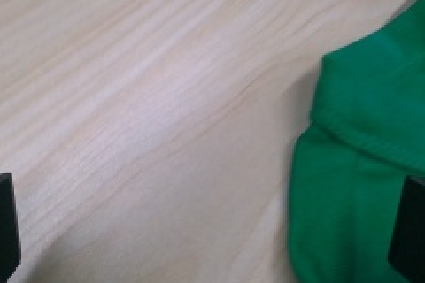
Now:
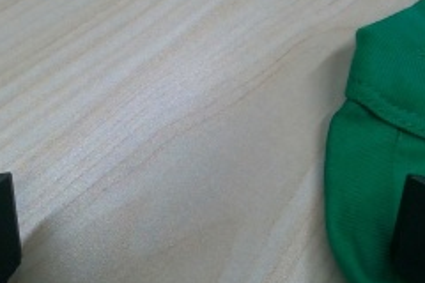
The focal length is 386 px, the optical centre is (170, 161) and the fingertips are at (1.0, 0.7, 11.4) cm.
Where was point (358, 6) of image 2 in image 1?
[321, 35]
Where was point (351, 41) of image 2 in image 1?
[313, 70]
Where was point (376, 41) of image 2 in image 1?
[337, 69]
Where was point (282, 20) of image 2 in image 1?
[247, 50]
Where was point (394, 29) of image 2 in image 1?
[357, 55]
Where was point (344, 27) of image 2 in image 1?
[306, 57]
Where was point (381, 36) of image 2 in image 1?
[343, 63]
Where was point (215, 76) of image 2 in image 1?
[180, 110]
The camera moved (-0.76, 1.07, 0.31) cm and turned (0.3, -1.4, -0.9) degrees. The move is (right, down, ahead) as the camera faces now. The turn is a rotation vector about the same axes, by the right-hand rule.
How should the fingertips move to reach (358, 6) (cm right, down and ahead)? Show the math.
Same point in image 1: (321, 35)
Lens distortion: small
With the camera's turn undone = (321, 35) rotated by (-0.3, 1.4, 0.9) degrees = (334, 38)
Disparity in y = 38 - 6 = 32 px
Pixels from centre = 38 - 161 = -123 px
Depth = (focal length * move down - pixels from centre * move ahead) / disparity = (386 * 1.07 - (-123) * 0.31) / 32 = (413.02 - (-38.13)) / 32 = 451.15 / 32 = 14.1 cm
Right of the camera = (x - centre x) * depth / focal length = (358 - 170) * 14.1 / 386 = 6.9 cm
Down from the camera = (y - centre y) * depth / focal length = (6 - 161) * 14.1 / 386 = -5.7 cm
Offset = (right, down, depth) - fingertips = (6.9, -5.7, 14.1) - (1.0, 0.7, 11.4) = (5.9, -6.4, 2.7) cm
Between the fingers? no
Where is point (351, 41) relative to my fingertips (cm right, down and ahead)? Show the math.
Same point in image 1: (313, 70)
Lens distortion: small
With the camera's turn undone = (313, 70) rotated by (-0.3, 1.4, 0.9) degrees = (325, 74)
Disparity in y = 74 - 41 = 33 px
Pixels from centre = 74 - 161 = -87 px
Depth = (focal length * move down - pixels from centre * move ahead) / disparity = (386 * 1.07 - (-87) * 0.31) / 33 = (413.02 - (-26.97)) / 33 = 439.99 / 33 = 13.3 cm
Right of the camera = (x - centre x) * depth / focal length = (351 - 170) * 13.3 / 386 = 6.2 cm
Down from the camera = (y - centre y) * depth / focal length = (41 - 161) * 13.3 / 386 = -4.1 cm
Offset = (right, down, depth) - fingertips = (6.2, -4.1, 13.3) - (1.0, 0.7, 11.4) = (5.2, -4.8, 1.9) cm
Between the fingers? no
